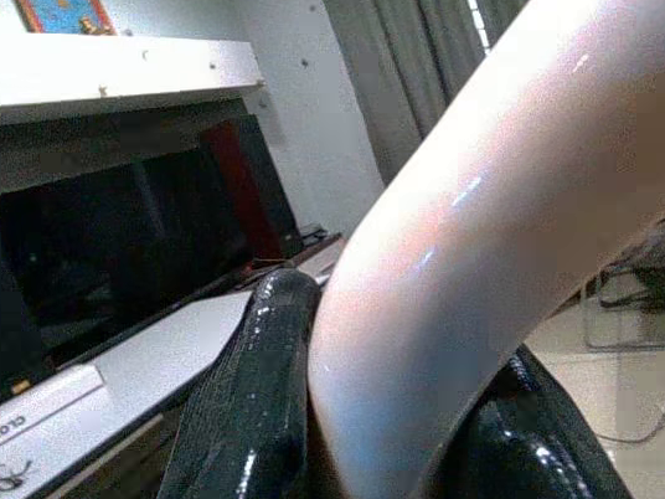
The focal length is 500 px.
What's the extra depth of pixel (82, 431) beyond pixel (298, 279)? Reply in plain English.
83.1 cm.

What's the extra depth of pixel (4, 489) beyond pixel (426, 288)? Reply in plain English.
74.6 cm.

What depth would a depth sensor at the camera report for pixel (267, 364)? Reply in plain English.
Approximately 6.2 cm.

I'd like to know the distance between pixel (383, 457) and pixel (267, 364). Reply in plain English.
~1.8 cm

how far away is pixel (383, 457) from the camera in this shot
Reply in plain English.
6.0 cm or so.

